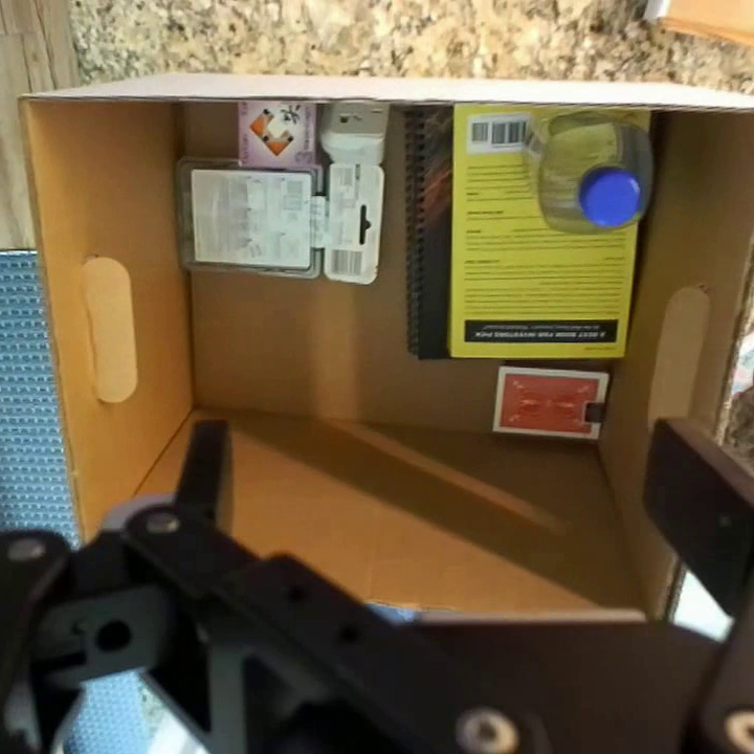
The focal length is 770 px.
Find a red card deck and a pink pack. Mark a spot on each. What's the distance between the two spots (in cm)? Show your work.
Red card deck: pixel (547, 400), depth: about 68.0 cm
Pink pack: pixel (279, 132), depth: about 58.2 cm
Difference in the image plane: about 31.2 cm
Depth difference = 68.0 - 58.2 = 9.8 cm
Total distance = sqrt(difference in the image plane^2 + depth difference^2) = sqrt(31.2^2 + 9.8^2) = 32.7 cm
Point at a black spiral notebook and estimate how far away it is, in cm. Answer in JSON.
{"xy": [428, 241], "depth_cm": 64.7}
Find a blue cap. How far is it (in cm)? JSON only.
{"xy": [607, 196], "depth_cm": 40.9}
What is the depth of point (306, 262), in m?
0.66
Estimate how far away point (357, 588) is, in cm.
51.8
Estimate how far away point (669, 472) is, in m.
0.15
